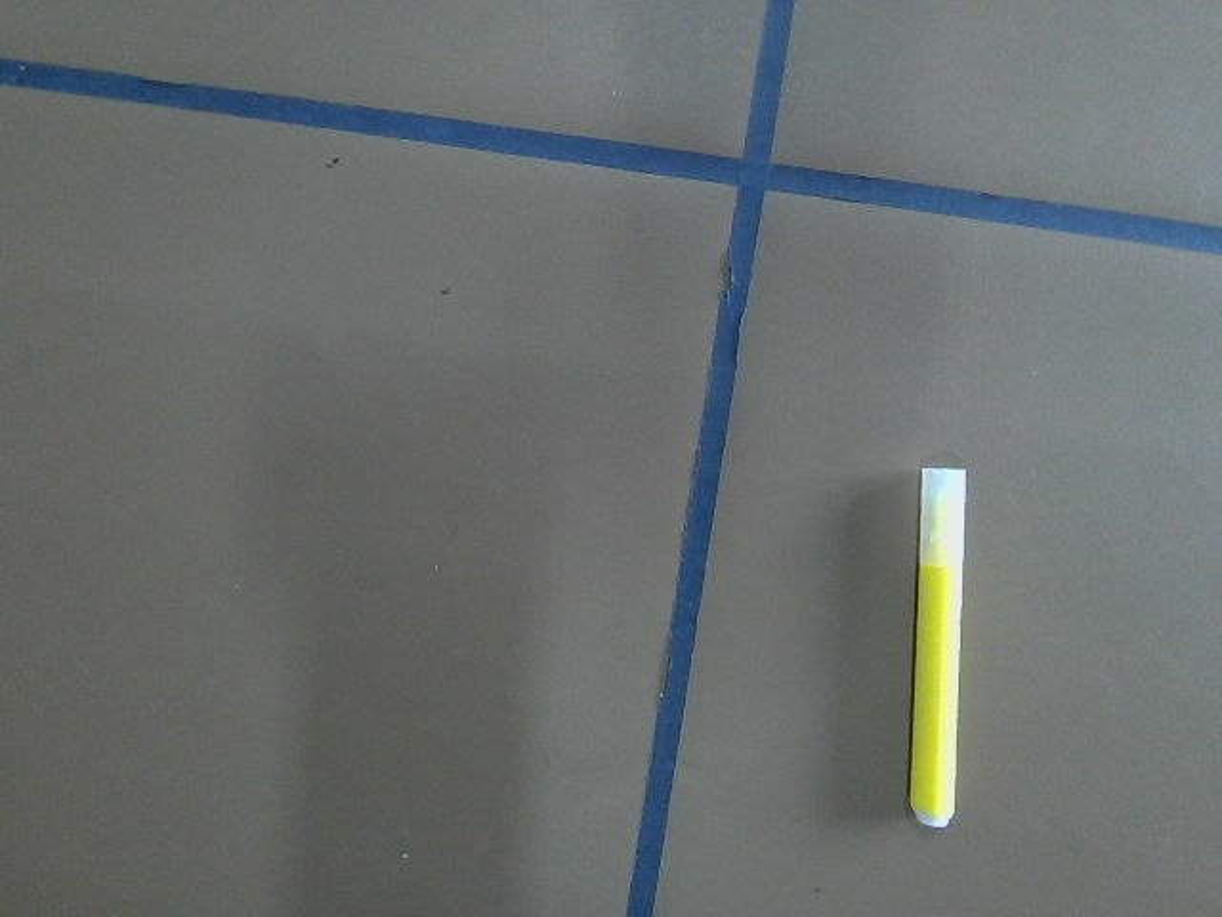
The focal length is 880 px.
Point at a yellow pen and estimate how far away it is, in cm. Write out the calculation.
Pixel: (944, 486)
Edge pixels: (931, 826), (944, 469)
Span in the image = √((944 − 931)² + (826 − 469)²) = 357 px
Physical span ≈ 13.5 cm
Depth = focal length × physical span / span in the image = 880 × 13.5 / 357 = 33.3 cm
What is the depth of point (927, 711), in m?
0.334
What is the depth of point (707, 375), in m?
0.337
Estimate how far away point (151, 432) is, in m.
0.343
